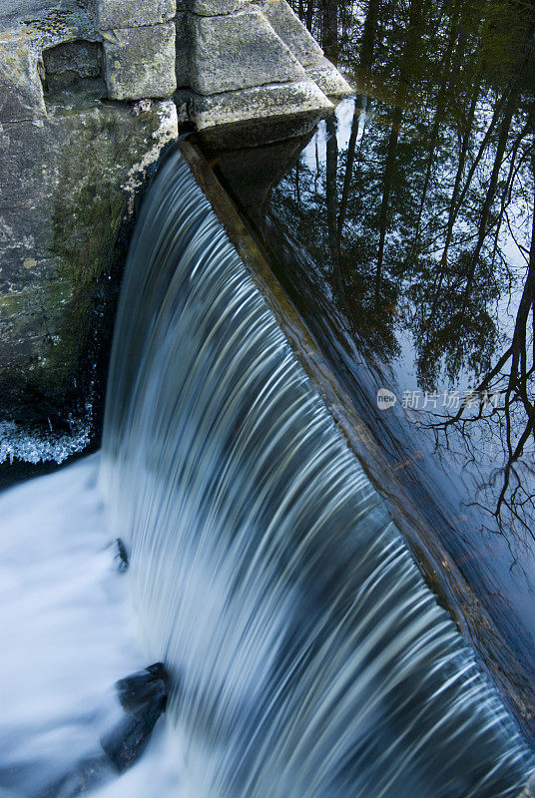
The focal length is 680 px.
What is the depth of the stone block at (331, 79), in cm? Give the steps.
Edge pixels: (314, 61), (342, 97)
Physical size: about 24.0 cm
Apparent size = sqrt((342 - 314)^2 + (97 - 61)^2) = 46 px
Depth = focal length * physical size / apparent size = 680 * 24.0 / 46 = 354.8 cm
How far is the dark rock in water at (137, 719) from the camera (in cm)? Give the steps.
Edge pixels: (148, 666), (121, 772)
Physical size: about 39.3 cm
Apparent size = sqrt((148 - 121)^2 + (772 - 666)^2) = 109 px
Depth = focal length * physical size / apparent size = 680 * 39.3 / 109 = 245.2 cm
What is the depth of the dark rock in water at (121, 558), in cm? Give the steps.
Edge pixels: (118, 538), (124, 573)
Physical size: about 15.8 cm
Apparent size = sqrt((124 - 118)^2 + (573 - 538)^2) = 36 px
Depth = focal length * physical size / apparent size = 680 * 15.8 / 36 = 298.4 cm
